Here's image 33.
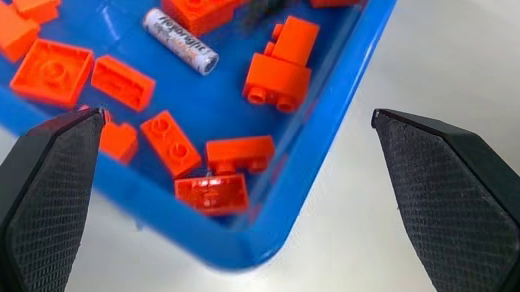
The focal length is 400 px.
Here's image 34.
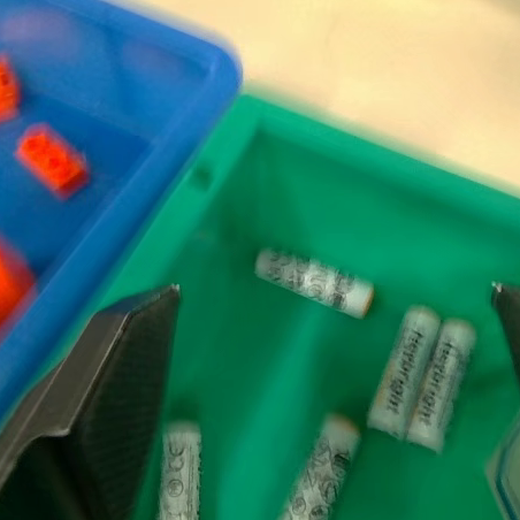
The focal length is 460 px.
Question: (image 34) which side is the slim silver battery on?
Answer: right

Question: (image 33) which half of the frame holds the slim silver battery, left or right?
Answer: left

